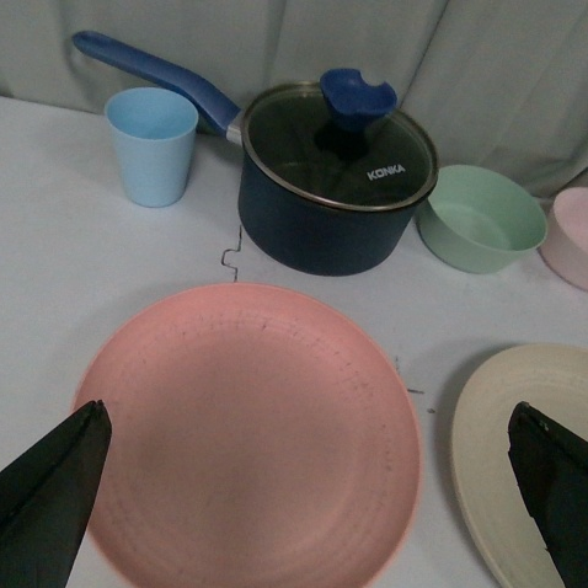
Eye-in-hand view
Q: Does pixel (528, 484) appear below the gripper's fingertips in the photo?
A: Yes.
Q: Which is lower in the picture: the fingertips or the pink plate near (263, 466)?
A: The pink plate near (263, 466).
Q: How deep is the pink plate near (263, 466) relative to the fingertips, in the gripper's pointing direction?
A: Approximately 14.8cm.
